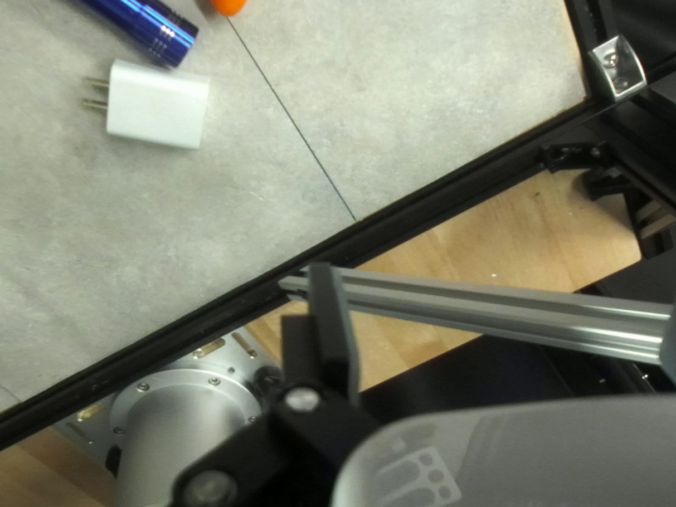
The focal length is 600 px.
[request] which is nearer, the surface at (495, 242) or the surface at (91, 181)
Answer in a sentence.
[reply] That would be the surface at (91, 181).
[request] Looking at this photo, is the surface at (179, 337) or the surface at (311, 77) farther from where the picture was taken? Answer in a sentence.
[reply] The surface at (179, 337) is more distant.
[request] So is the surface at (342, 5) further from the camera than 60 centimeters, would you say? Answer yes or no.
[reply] no
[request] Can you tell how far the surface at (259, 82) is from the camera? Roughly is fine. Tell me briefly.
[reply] Around 35 centimeters.
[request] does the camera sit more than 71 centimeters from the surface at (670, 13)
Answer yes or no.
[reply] no
